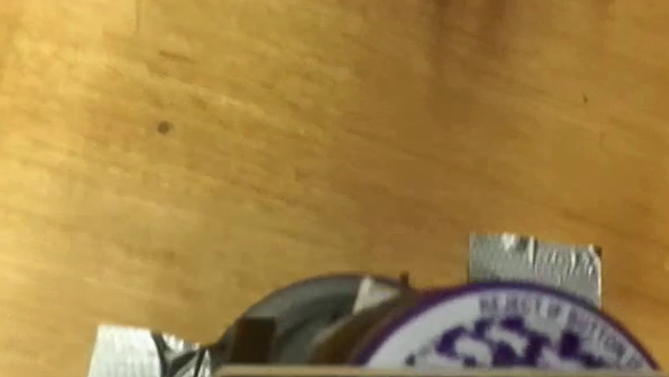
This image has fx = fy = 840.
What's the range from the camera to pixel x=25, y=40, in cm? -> 26.9 cm
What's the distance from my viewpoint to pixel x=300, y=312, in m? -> 0.259 m
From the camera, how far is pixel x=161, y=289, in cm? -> 26.0 cm
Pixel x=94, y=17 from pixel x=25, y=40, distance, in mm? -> 22 mm
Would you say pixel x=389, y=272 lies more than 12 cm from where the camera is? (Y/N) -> Y
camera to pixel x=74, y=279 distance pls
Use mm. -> 256 mm
